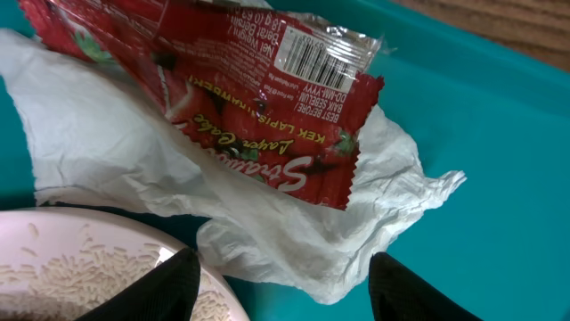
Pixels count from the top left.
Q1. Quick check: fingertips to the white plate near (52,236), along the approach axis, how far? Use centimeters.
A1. 3.2 cm.

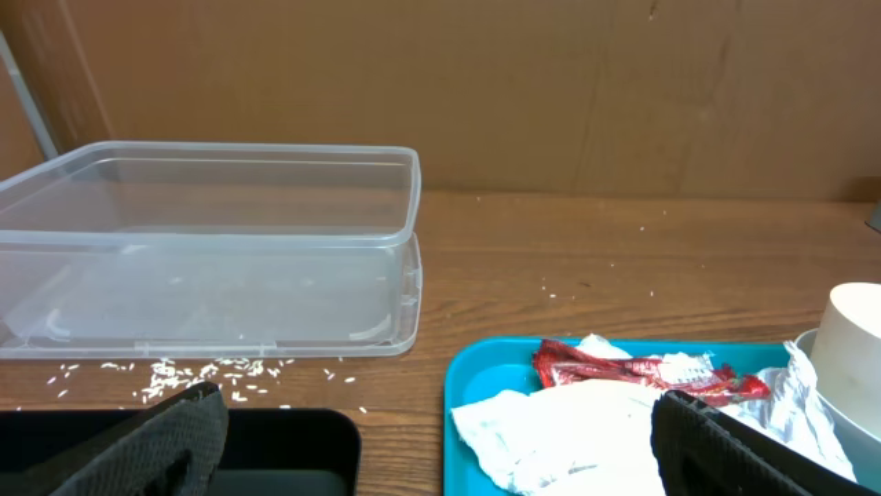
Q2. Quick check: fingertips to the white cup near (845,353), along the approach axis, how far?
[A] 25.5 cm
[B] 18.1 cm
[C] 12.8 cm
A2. C

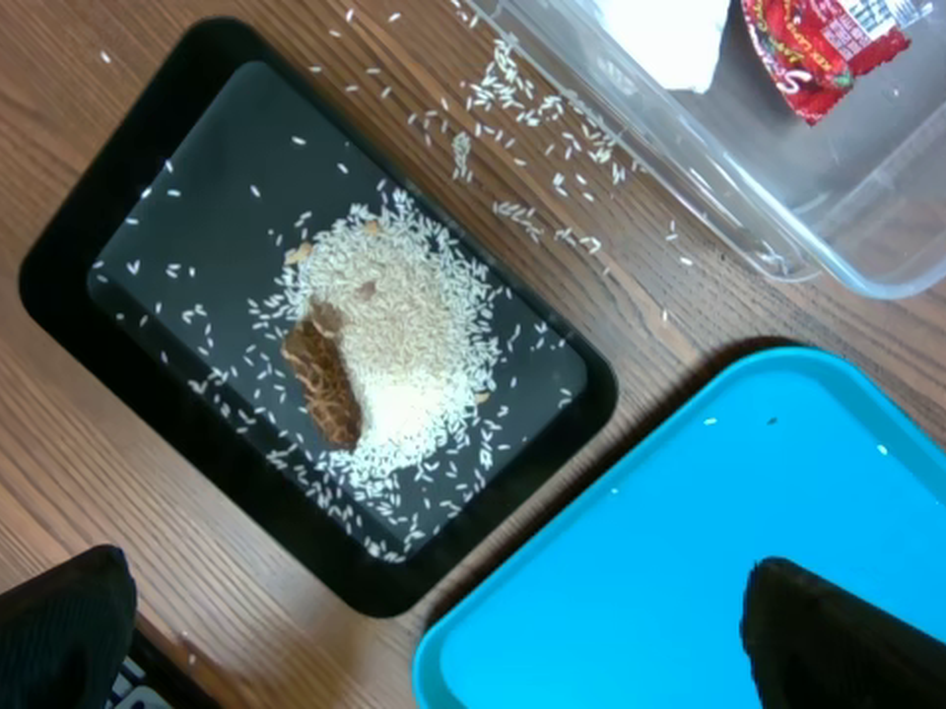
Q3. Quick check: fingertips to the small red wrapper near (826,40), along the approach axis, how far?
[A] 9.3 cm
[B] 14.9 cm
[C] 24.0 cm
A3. C

